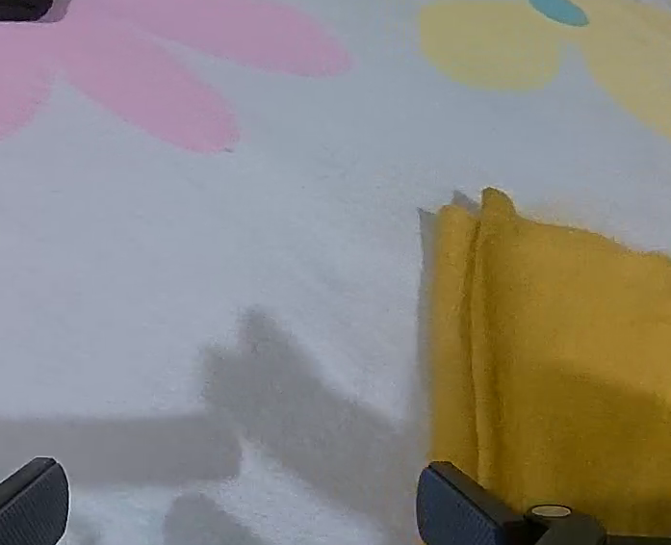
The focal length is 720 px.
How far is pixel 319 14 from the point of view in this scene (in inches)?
13.19

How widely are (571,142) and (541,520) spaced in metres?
0.269

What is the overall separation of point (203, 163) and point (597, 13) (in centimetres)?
31.6

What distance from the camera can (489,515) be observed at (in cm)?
11.4

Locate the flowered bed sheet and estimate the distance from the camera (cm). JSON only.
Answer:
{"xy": [77, 244], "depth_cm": 22.2}

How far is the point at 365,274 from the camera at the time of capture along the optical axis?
0.251m

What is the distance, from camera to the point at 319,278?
244 millimetres

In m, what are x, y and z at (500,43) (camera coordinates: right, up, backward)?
(0.091, 0.124, -0.372)

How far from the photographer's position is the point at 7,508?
104 mm

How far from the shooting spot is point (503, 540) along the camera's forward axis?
0.353 ft

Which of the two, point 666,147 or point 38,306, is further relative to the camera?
point 666,147

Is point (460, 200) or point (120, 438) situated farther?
point (460, 200)

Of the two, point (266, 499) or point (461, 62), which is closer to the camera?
point (266, 499)

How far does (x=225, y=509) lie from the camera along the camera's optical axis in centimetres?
18.7

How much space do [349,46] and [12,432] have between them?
0.757 ft

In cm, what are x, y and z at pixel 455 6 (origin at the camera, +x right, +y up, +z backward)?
(6.9, 14.8, -38.0)

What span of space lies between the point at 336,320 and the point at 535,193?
12.4cm

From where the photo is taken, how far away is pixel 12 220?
0.720 feet

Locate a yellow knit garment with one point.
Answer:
(607, 399)
